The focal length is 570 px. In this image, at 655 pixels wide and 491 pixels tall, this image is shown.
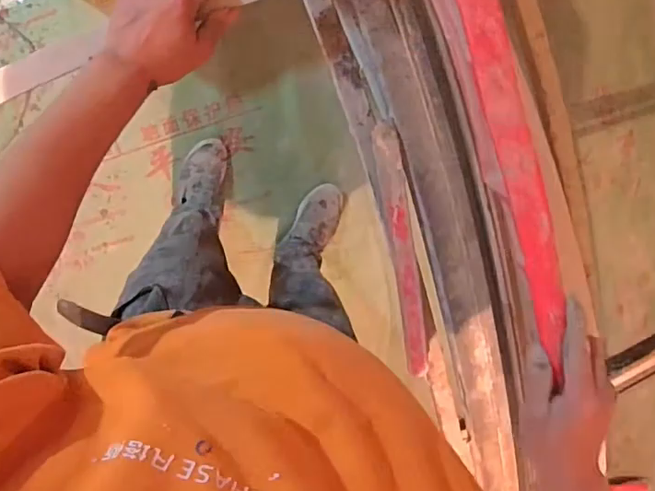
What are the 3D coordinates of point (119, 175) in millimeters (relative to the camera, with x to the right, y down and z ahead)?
(-532, -179, 1380)

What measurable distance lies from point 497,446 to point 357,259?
844 mm

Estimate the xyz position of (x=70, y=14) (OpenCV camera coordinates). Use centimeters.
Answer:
(-64.3, -59.2, 124.8)

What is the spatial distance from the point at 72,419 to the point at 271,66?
127.5cm

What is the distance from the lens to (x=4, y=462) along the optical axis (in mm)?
208

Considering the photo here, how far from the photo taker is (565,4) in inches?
57.63

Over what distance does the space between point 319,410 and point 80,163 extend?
0.27 m

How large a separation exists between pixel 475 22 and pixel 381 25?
0.698 feet

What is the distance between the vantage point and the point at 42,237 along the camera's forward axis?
397 mm

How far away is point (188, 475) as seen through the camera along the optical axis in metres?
0.24

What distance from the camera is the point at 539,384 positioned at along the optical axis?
460 millimetres

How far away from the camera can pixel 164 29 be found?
0.48 m

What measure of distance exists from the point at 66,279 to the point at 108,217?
0.748ft

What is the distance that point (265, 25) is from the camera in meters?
1.34

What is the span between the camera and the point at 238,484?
24.8 cm

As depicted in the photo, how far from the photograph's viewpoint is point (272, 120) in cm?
144.9

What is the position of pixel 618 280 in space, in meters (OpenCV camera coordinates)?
(0.977, 0.122, 1.711)

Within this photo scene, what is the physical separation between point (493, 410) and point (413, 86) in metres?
0.44
